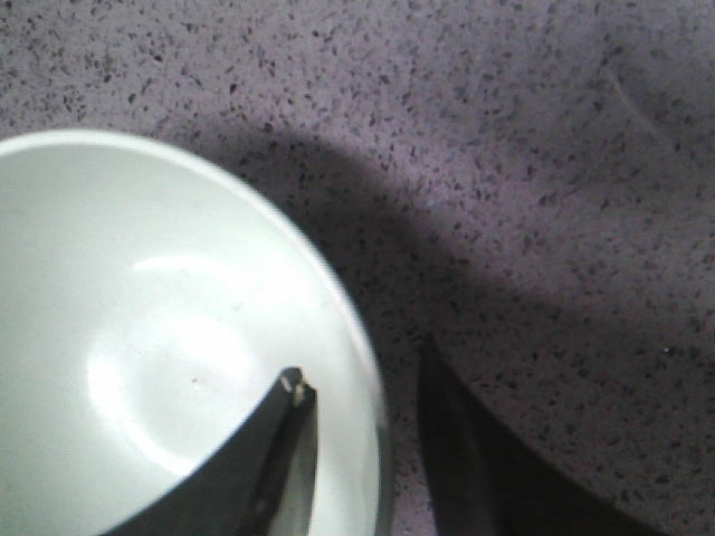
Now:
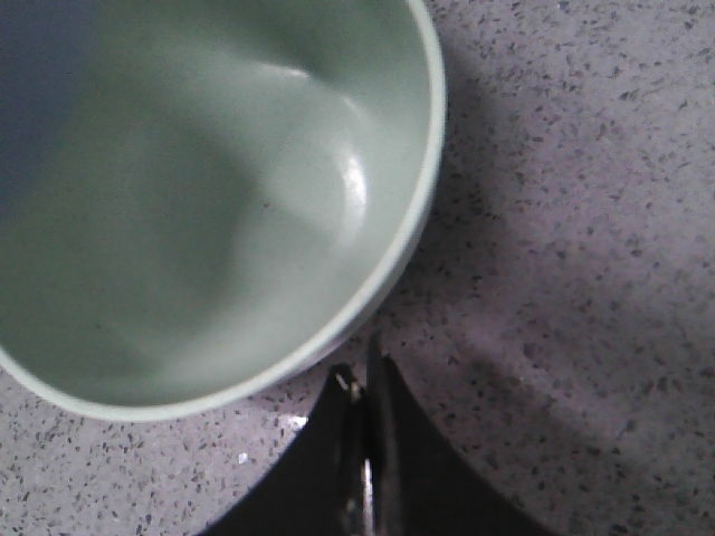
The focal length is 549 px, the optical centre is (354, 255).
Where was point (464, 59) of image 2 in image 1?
[363, 173]
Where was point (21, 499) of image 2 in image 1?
out of view
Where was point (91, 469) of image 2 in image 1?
out of view
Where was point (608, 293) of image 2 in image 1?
[562, 418]
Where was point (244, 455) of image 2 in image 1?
out of view
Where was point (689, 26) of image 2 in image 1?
[600, 103]
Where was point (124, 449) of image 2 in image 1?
out of view
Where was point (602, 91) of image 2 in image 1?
[519, 196]
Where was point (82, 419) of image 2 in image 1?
out of view
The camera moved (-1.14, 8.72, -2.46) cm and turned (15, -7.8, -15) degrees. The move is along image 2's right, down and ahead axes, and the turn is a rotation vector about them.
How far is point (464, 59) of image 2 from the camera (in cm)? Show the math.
Same point in image 1: (363, 173)
Lens distortion: small
Corrected for the turn = (363, 173) rotated by (-15, 7.8, 15) degrees = (440, 331)
Parallax in y = 331 − 59 = 272 px
Pixels from centre = 331 − 255 = 76 px
Depth = (focal length × move down − pixels from centre × move ahead) / parallax = (549 × 8.72 − 76 × (-2.46)) / 272 = (4787.28 − (-186.96)) / 272 = 4974.24 / 272 = 18.3 cm
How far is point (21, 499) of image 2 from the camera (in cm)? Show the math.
Same point in image 1: out of view, so can't triangulate
Estimated depth ≈ 18.2 cm
